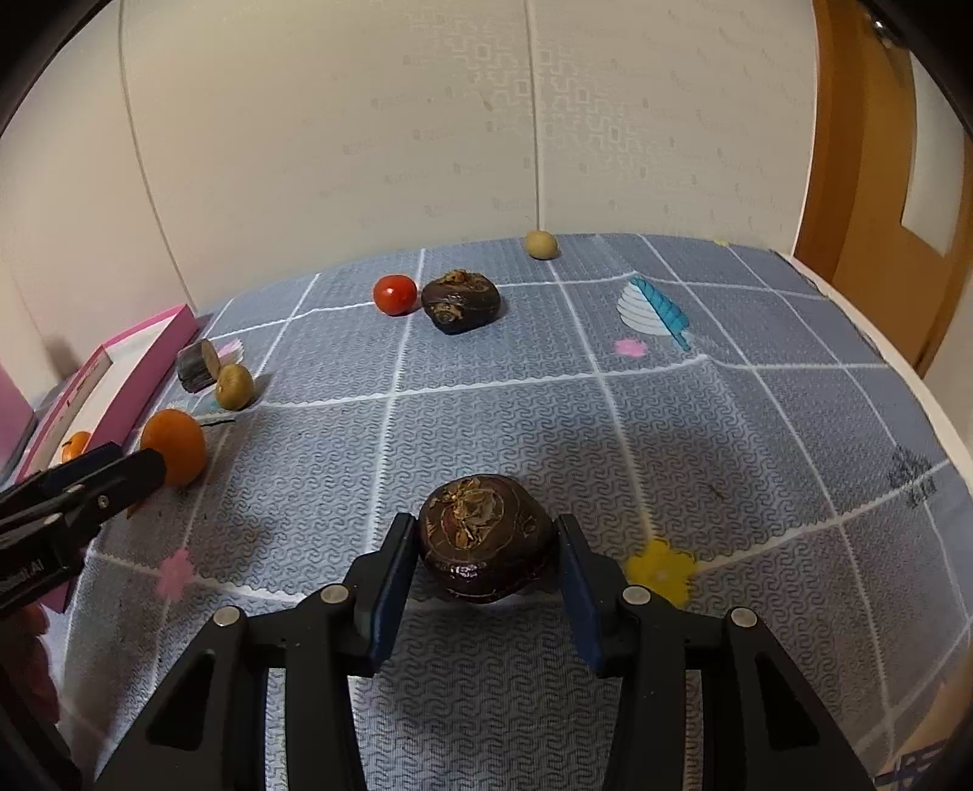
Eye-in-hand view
Query: the dark brown fruit how wide
(Unit: cm) Format: JSON
Result: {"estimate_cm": 3.9}
Query: How far would I have to move to get from the grey mat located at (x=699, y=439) to the dark brown fruit located at (x=484, y=536) in a straight line? (Unit: cm) Format: JSON
Result: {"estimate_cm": 10.9}
Query: How far back from the lens is the dark brown fruit? (Unit: cm) Format: JSON
Result: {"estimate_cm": 10.4}
